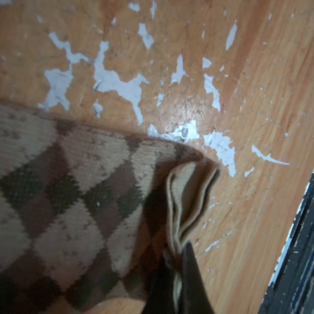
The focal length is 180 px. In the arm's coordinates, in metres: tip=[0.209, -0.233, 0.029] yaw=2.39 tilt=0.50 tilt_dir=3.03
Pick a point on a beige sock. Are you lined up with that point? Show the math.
Beige sock: pixel (41, 190)
Where the gripper would land: (162, 234)
Gap right in the image ≈ -0.056 m
Gap up in the image ≈ 0.037 m
Image right, in the arm's axes = (cos(yaw), sin(yaw)) = (cos(2.39), sin(2.39)) = (-0.731, 0.683)
Image up, in the arm's axes = (-sin(yaw), cos(yaw)) = (-0.683, -0.731)
Move = gap right × image right + gap up × image up = -0.056 × (-0.731, 0.683) + 0.037 × (-0.683, -0.731) = (0.016, -0.065) m
Goal = tip + move = (0.209, -0.233) + (0.016, -0.065) = (0.225, -0.298) m
Length of the move = √(0.016² + (-0.065)²) = 0.067 m
Lined up (within 0.02 m)? 0.067 ≥ 0.02, so no
